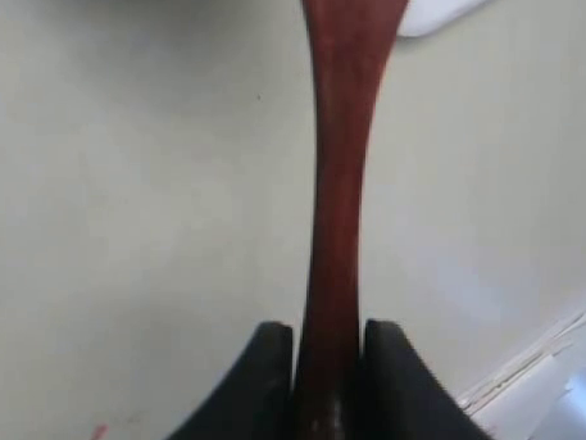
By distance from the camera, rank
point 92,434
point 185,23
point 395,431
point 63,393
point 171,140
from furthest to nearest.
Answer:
point 92,434 > point 63,393 > point 171,140 > point 185,23 > point 395,431

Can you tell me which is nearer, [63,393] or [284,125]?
[284,125]

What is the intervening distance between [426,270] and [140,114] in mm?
230

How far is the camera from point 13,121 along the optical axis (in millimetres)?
210

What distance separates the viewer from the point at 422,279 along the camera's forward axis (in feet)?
1.322

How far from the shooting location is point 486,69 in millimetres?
312

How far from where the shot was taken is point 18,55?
0.198m

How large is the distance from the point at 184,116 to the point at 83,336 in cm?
11.1

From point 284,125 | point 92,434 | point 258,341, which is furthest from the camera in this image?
point 92,434

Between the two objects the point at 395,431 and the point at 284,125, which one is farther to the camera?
the point at 284,125

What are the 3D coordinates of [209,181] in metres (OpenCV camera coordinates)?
(-0.035, -0.016, 0.266)

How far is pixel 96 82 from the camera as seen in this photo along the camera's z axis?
21.6 cm

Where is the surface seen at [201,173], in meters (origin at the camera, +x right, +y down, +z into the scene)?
(-0.037, -0.019, 0.261)

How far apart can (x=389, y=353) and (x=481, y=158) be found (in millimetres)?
277

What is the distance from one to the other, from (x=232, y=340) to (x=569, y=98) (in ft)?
0.788

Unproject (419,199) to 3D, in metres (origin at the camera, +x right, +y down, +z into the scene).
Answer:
(0.071, -0.011, 0.350)

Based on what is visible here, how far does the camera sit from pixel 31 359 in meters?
0.277

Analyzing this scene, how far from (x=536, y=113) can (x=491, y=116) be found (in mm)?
40

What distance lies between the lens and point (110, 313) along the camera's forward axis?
28.3 centimetres

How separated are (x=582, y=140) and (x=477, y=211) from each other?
8.9 centimetres

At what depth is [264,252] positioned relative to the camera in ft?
1.017

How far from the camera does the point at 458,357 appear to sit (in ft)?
1.657

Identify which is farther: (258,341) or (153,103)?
(153,103)
